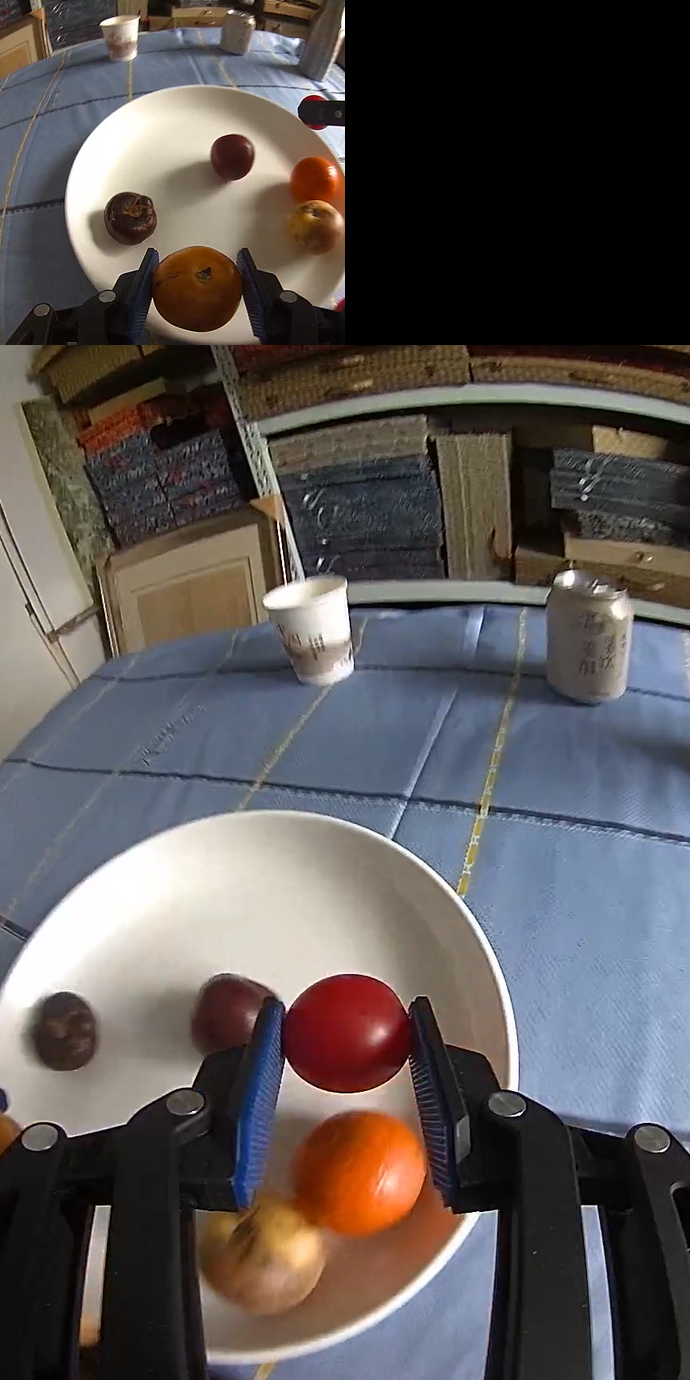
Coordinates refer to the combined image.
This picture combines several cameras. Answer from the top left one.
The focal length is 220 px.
<question>Looking at this photo, what's the depth of the tomato seen at <315, 98>, in inches?</question>
<answer>5.6 inches</answer>
<question>What would you say the width of the wrinkled dark brown fruit seen at <130, 218> is, in inches?</question>
<answer>1.5 inches</answer>
<question>Estimate the camera's range to the white plate seen at <164, 123>. Answer in inches.</question>
<answer>9.1 inches</answer>
<question>The dark purple fruit seen at <232, 157> and the yellow-brown fruit seen at <317, 227>: which of them is farther from the lens?</question>
<answer>The dark purple fruit</answer>
